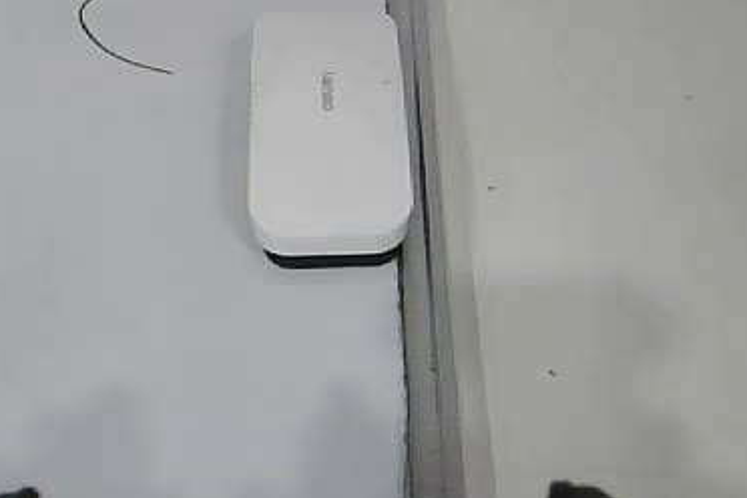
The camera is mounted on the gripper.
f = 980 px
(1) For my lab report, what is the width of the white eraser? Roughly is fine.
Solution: About 6 cm
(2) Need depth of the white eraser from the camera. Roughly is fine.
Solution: About 37 cm
